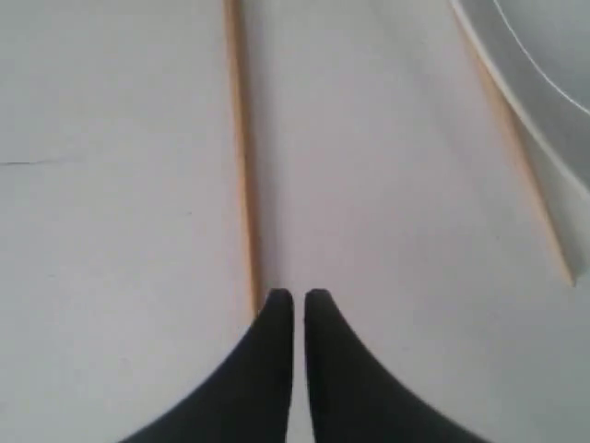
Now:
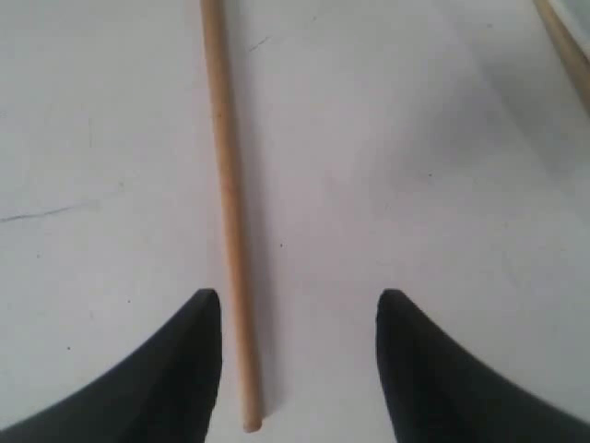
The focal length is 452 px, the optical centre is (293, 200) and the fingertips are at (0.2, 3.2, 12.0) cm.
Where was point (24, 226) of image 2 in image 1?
[19, 170]
